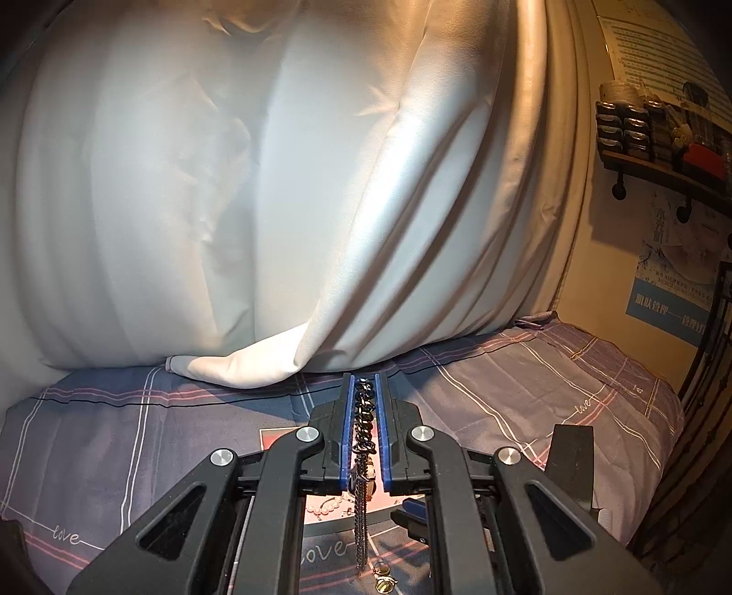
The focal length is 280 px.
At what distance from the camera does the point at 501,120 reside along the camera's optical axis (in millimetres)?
371

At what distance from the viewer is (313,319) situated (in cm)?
34.1

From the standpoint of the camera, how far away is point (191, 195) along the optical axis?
12.12 inches

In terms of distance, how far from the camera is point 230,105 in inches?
10.37

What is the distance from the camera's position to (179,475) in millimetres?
274

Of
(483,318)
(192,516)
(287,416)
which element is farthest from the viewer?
(483,318)

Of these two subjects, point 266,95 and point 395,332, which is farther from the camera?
point 395,332

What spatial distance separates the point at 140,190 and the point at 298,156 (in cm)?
20.5

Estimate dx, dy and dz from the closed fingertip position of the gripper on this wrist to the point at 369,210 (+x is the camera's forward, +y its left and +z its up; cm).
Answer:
(15.4, -0.4, 13.7)

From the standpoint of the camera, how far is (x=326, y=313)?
1.082ft

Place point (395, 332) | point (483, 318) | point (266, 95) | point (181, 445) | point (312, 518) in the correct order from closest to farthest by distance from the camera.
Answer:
point (266, 95)
point (312, 518)
point (181, 445)
point (395, 332)
point (483, 318)

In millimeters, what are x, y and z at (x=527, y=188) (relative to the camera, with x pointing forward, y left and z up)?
(539, -380, 282)

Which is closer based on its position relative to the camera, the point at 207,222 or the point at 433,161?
the point at 433,161

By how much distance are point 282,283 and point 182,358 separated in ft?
0.860

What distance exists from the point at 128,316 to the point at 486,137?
2.143 ft

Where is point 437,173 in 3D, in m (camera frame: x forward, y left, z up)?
(0.312, -0.089, 0.167)

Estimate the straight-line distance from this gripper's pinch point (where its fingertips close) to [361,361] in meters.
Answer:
0.353

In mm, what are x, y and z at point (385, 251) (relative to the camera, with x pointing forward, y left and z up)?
(364, -26, 75)

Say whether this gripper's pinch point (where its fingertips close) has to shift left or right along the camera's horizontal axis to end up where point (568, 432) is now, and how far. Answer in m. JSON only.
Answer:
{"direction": "right", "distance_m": 0.122}

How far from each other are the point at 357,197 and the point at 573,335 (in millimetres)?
923

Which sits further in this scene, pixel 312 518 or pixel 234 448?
pixel 234 448

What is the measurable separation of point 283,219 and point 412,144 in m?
0.182

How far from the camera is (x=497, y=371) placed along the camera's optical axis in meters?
0.603

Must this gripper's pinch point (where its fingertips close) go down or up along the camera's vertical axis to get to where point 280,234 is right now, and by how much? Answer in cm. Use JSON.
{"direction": "up", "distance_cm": 13.1}

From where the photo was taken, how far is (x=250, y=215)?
0.331 metres

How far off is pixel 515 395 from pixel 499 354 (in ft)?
0.547

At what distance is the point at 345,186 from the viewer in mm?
334
